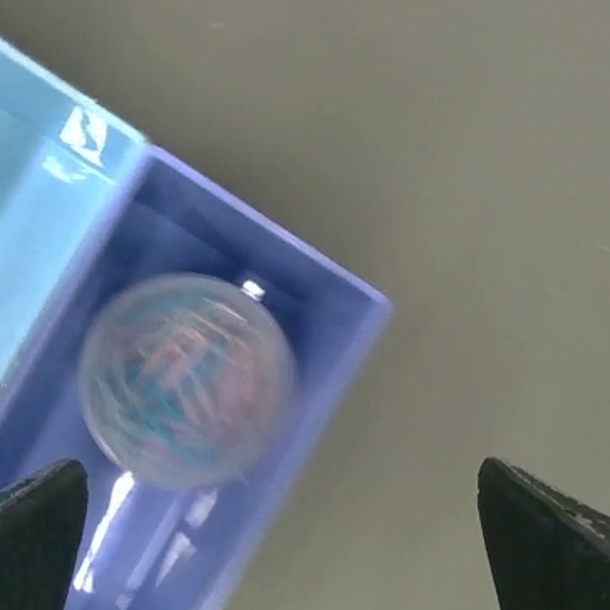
How wide is the grey-lilac pot, so I know how far to open the claw? Reply in plain English. The grey-lilac pot has a width of 6.0 cm.
camera to the purple tray distance pls
Reply in plain English. From where the picture was taken, the purple tray is about 18.8 cm away.
What's the range from the camera to the grey-lilac pot? Reply in plain English. From the lens, the grey-lilac pot is about 19.5 cm away.
